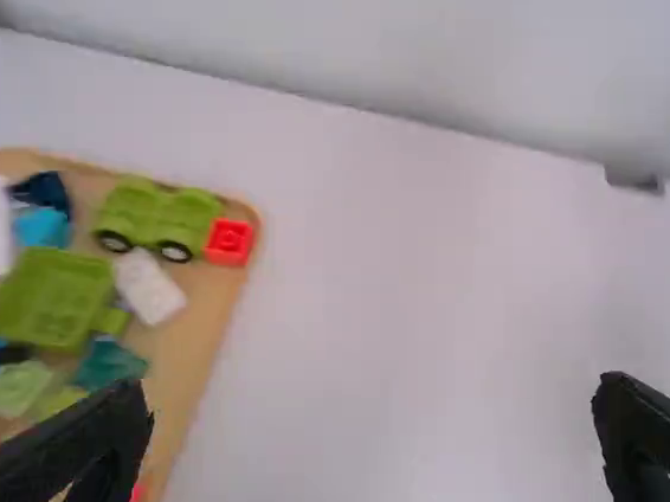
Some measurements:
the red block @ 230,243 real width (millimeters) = 36
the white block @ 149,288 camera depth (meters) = 0.351
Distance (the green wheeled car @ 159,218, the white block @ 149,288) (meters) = 0.059
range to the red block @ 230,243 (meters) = 0.373
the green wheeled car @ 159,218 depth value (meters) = 0.375
